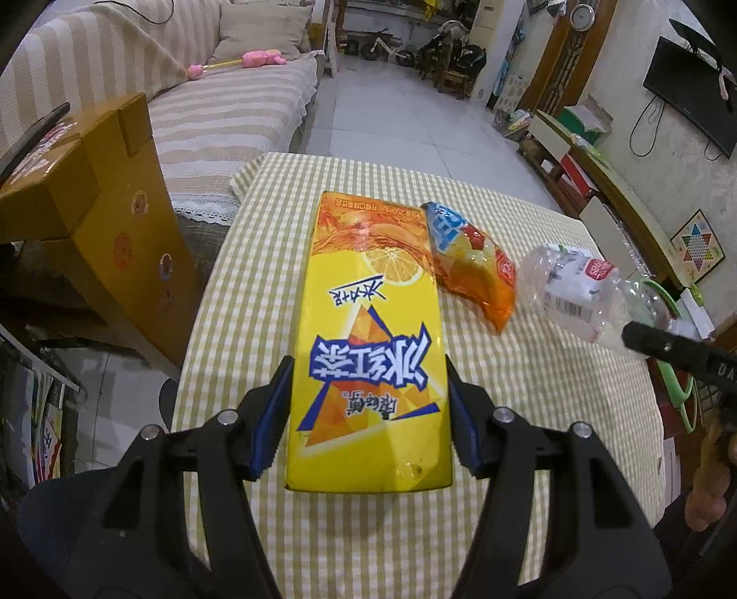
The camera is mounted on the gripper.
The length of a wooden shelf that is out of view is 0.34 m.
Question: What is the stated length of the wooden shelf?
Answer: The stated length of the wooden shelf is 0.34 m.

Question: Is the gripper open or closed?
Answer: Open, around the carton.

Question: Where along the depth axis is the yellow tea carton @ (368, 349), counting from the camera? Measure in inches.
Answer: 3.7 inches

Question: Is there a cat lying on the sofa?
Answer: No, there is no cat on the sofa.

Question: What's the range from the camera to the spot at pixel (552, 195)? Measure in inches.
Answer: 56.9 inches

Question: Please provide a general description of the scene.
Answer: The photo shows a domestic living area in which a gripper is positioned over a table covered with a checked cloth. A carton, a colourful packet and a clear plastic bottle rest on the table. A striped sofa and a cardboard box are on the left, while a wall-mounted screen and a cluttered low cabinet are on the right.

